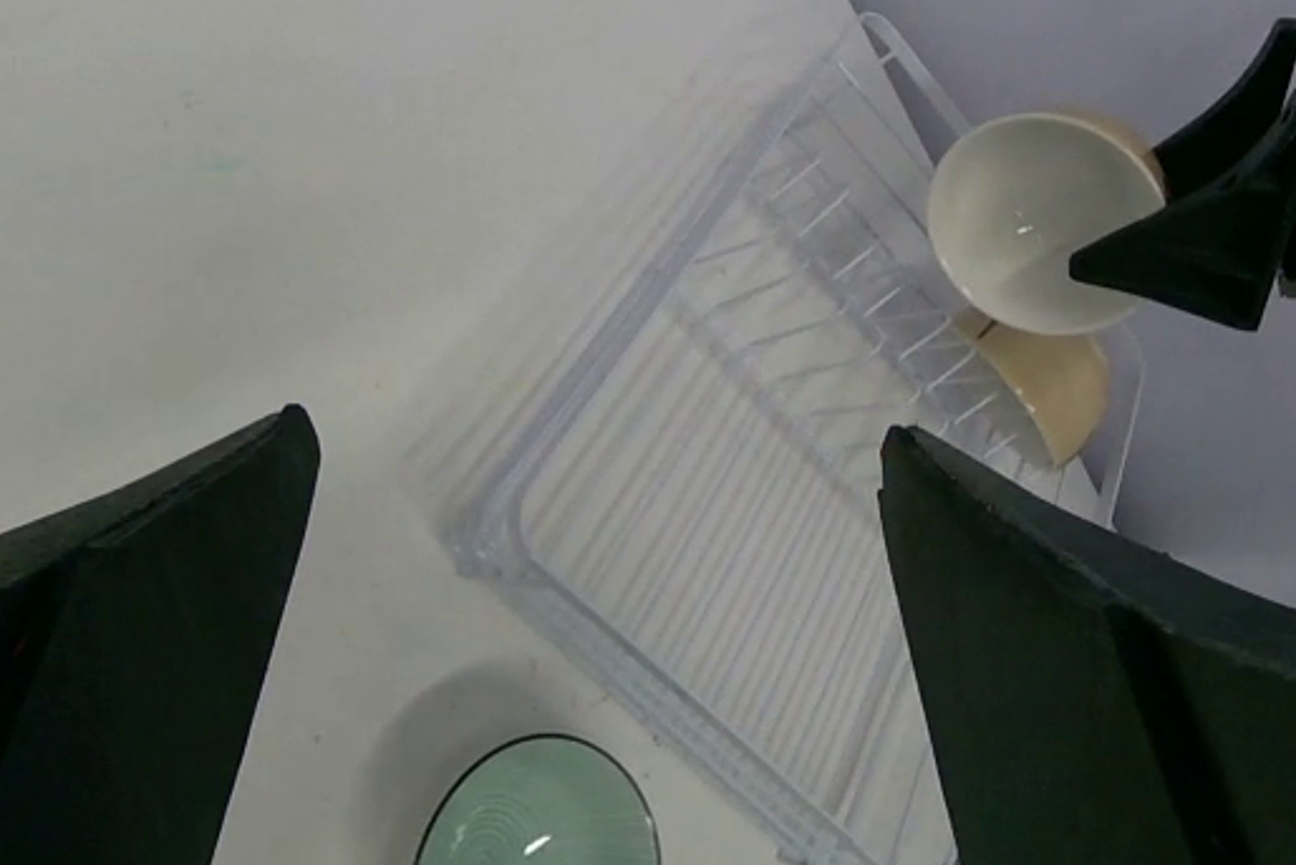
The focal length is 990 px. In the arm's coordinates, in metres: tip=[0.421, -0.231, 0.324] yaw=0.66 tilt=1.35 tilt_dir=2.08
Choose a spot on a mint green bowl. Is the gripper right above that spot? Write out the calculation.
Mint green bowl: pixel (545, 835)
Where the gripper would land: (169, 629)
Error right in the image: about 0.168 m
Error up in the image: about -0.074 m
Image right, in the arm's axes = (cos(yaw), sin(yaw)) = (cos(0.66), sin(0.66)) = (0.790, 0.613)
Image up, in the arm's axes = (-sin(yaw), cos(yaw)) = (-0.613, 0.790)
Move = error right * image right + error up * image up = 0.168 * (0.790, 0.613) + (-0.074) * (-0.613, 0.790) = (0.178, 0.045) m
Goal = tip + move = (0.421, -0.231) + (0.178, 0.045) = (0.599, -0.186) m
Distance to move = sqrt(0.178^2 + 0.045^2) = 0.184 m
Lined up (within 0.02 m)? 0.184 >= 0.02, so no
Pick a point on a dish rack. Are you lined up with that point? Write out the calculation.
Dish rack: pixel (679, 518)
Where the gripper would land: (169, 629)
Error right in the image: about 0.245 m
Error up in the image: about 0.079 m
Image right, in the arm's axes = (cos(yaw), sin(yaw)) = (cos(0.66), sin(0.66)) = (0.790, 0.613)
Image up, in the arm's axes = (-sin(yaw), cos(yaw)) = (-0.613, 0.790)
Move = error right * image right + error up * image up = 0.245 * (0.790, 0.613) + 0.079 * (-0.613, 0.790) = (0.145, 0.213) m
Goal = tip + move = (0.421, -0.231) + (0.145, 0.213) = (0.566, -0.018) m
Distance to move = sqrt(0.145^2 + 0.213^2) = 0.258 m
Lined up (within 0.02 m)? 0.258 >= 0.02, so no
